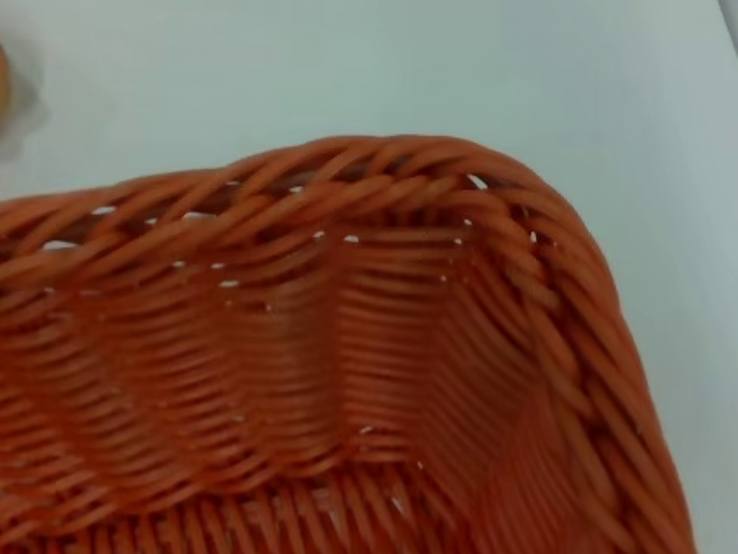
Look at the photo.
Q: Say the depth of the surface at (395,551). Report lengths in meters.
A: It's about 0.273 m away.
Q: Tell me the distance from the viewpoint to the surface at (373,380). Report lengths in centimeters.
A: The surface at (373,380) sits about 26.1 cm away.
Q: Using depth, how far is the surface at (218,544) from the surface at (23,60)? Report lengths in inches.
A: Just about 6.5 in.
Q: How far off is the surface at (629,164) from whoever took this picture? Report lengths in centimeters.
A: Depth: 35.8 cm.
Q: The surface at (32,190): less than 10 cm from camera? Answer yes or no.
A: No
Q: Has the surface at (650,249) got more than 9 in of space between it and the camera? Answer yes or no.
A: Yes
